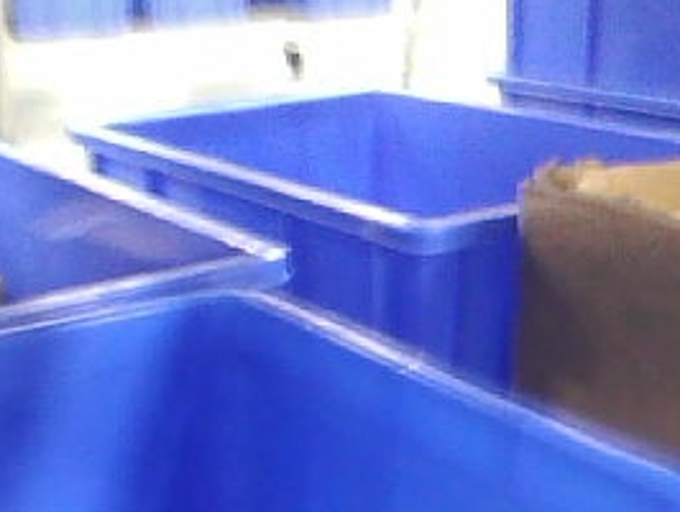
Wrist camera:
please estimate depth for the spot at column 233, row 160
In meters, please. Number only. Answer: 1.213
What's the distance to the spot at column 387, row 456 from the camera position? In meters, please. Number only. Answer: 0.513
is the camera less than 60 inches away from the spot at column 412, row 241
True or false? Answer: True.
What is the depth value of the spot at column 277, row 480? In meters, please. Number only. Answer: 0.591
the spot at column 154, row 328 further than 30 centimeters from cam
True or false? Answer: True.
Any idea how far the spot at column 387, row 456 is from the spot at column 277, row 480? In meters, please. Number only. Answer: 0.094
